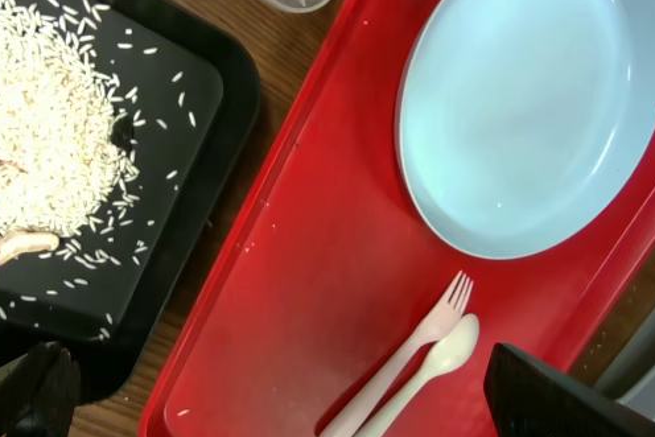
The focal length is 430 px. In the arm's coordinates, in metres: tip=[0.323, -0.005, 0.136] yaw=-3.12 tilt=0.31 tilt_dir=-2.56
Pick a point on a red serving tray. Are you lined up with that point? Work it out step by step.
Red serving tray: at (336, 269)
Going straight down, the gripper lands at: (209, 200)
Gap right in the picture ≈ 0.076 m
Gap up in the picture ≈ -0.050 m
Picture right, in the arm's axes = (cos(yaw), sin(yaw)) = (cos(-3.12), sin(-3.12)) = (-1.000, -0.022)
Picture up, in the arm's axes = (-sin(yaw), cos(yaw)) = (0.022, -1.000)
Move = gap right × picture right + gap up × picture up = 0.076 × (-1.000, -0.022) + (-0.050) × (0.022, -1.000) = (-0.077, 0.048) m
New position = tip + move = (0.323, -0.005) + (-0.077, 0.048) = (0.246, 0.043) m
Distance to move = √((-0.077)² + 0.048²) = 0.091 m
Lined up (within 0.02 m)? 0.091 ≥ 0.02, so no
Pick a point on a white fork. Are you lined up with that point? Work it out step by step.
White fork: at (435, 326)
Going straight down, the gripper lands at: (209, 200)
Gap right in the picture ≈ 0.151 m
Gap up in the picture ≈ -0.099 m
Picture right, in the arm's axes = (cos(yaw), sin(yaw)) = (cos(-3.12), sin(-3.12)) = (-1.000, -0.022)
Picture up, in the arm's axes = (-sin(yaw), cos(yaw)) = (0.022, -1.000)
Move = gap right × picture right + gap up × picture up = 0.151 × (-1.000, -0.022) + (-0.099) × (0.022, -1.000) = (-0.153, 0.096) m
New position = tip + move = (0.323, -0.005) + (-0.153, 0.096) = (0.170, 0.091) m
Distance to move = √((-0.153)² + 0.096²) = 0.181 m
Lined up (within 0.02 m)? 0.181 ≥ 0.02, so no
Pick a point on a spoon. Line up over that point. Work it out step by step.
Spoon: at (449, 353)
Going straight down, the gripper lands at: (209, 200)
Gap right in the picture ≈ 0.163 m
Gap up in the picture ≈ -0.122 m
Picture right, in the arm's axes = (cos(yaw), sin(yaw)) = (cos(-3.12), sin(-3.12)) = (-1.000, -0.022)
Picture up, in the arm's axes = (-sin(yaw), cos(yaw)) = (0.022, -1.000)
Move = gap right × picture right + gap up × picture up = 0.163 × (-1.000, -0.022) + (-0.122) × (0.022, -1.000) = (-0.166, 0.118) m
New position = tip + move = (0.323, -0.005) + (-0.166, 0.118) = (0.157, 0.113) m
Distance to move = √((-0.166)² + 0.118²) = 0.204 m
Already lined up (within 0.02 m)? 0.204 ≥ 0.02, so no
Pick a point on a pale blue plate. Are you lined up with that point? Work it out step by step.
Pale blue plate: at (538, 78)
Going straight down, the gripper lands at: (209, 200)
Gap right in the picture ≈ 0.200 m
Gap up in the picture ≈ 0.066 m
Picture right, in the arm's axes = (cos(yaw), sin(yaw)) = (cos(-3.12), sin(-3.12)) = (-1.000, -0.022)
Picture up, in the arm's axes = (-sin(yaw), cos(yaw)) = (0.022, -1.000)
Move = gap right × picture right + gap up × picture up = 0.200 × (-1.000, -0.022) + 0.066 × (0.022, -1.000) = (-0.199, -0.070) m
New position = tip + move = (0.323, -0.005) + (-0.199, -0.070) = (0.124, -0.075) m
Distance to move = √((-0.199)² + (-0.070)²) = 0.211 m
Lined up (within 0.02 m)? 0.211 ≥ 0.02, so no
